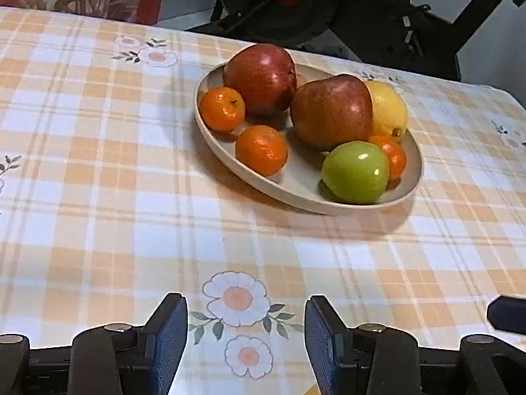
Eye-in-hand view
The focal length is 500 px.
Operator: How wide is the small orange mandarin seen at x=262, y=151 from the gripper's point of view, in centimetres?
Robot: 4 cm.
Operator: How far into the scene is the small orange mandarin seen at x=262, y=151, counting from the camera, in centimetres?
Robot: 35 cm.
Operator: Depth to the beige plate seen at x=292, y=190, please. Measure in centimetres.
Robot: 36 cm.
